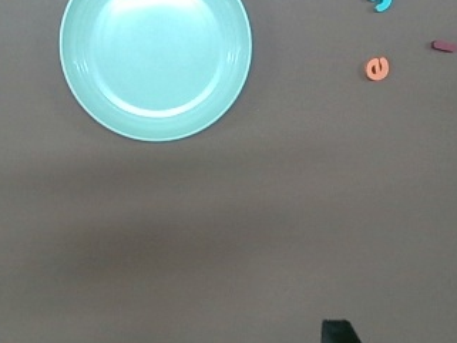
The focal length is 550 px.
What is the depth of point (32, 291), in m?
0.628
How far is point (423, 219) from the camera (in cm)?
64.9
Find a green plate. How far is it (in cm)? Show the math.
Pixel: (155, 44)
Opposite edges: (59, 45), (252, 45)
Span in pixels = 252 - 59 = 193 px
Real span ≈ 20.0 cm
Depth = focal length · real span / span in pixels = 550 · 20.0 / 193 = 57.0 cm
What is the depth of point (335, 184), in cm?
63.4
